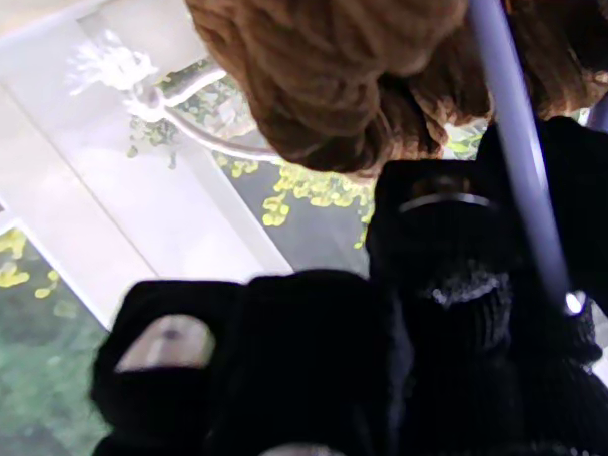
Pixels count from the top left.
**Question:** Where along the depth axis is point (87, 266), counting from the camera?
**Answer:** 407 millimetres

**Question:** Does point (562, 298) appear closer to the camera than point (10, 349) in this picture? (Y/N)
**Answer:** Y

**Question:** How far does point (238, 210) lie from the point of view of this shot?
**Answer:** 455 millimetres

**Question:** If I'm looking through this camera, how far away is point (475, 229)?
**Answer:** 91 millimetres

